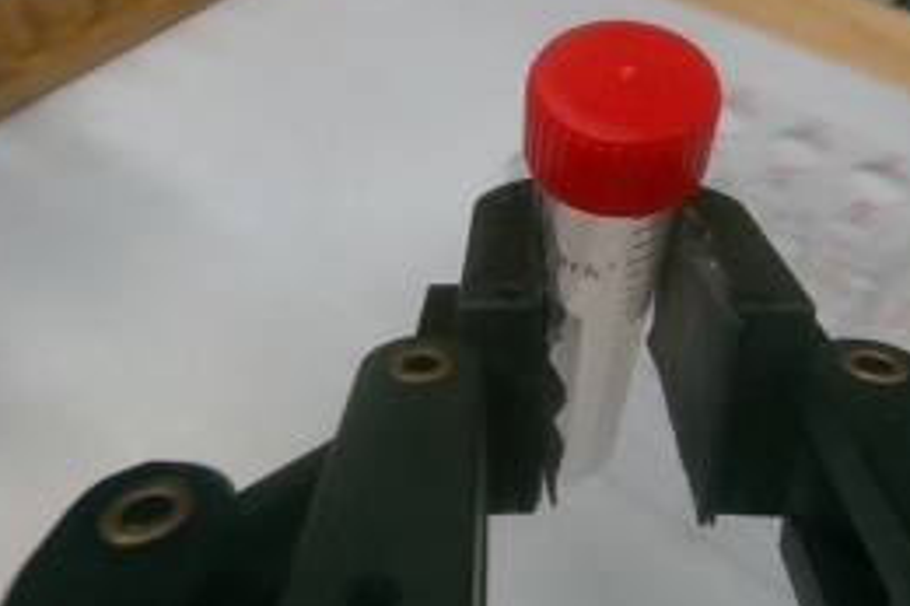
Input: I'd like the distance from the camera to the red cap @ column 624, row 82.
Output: It's about 7.2 centimetres away.
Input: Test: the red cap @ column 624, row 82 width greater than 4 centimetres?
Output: no
